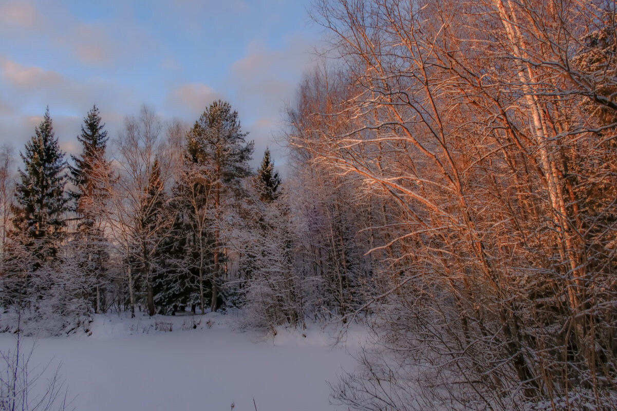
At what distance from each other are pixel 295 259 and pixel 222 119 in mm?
9541

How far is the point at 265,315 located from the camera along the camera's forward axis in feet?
41.8

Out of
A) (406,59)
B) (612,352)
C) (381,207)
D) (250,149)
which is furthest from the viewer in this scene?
(250,149)

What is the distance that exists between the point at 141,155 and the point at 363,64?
15426 millimetres

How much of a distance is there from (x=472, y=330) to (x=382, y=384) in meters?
2.81

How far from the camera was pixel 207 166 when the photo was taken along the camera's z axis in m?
17.2

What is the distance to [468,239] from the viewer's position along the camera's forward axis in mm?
3584

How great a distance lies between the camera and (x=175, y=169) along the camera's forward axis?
17.4 meters

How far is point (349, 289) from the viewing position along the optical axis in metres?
11.5

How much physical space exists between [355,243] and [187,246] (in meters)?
9.94

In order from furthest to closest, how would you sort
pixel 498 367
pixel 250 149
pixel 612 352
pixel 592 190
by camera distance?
pixel 250 149
pixel 592 190
pixel 498 367
pixel 612 352

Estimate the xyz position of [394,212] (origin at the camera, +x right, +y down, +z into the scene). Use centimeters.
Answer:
(300, 23, 1138)

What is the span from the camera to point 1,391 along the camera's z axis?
426cm

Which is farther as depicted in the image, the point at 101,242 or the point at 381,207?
the point at 101,242

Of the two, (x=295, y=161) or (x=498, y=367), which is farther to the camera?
(x=295, y=161)

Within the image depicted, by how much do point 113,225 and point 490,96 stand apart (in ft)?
57.4

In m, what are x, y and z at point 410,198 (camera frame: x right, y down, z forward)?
(1.82, -0.13, 5.84)

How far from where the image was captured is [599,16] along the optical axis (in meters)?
3.08

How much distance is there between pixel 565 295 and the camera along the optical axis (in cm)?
233

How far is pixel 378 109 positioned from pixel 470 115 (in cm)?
137

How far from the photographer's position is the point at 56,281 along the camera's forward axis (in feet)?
48.2

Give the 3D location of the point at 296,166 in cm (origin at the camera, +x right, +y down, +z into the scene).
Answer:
(-58, -184, 1545)

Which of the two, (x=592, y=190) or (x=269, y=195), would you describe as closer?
(x=592, y=190)
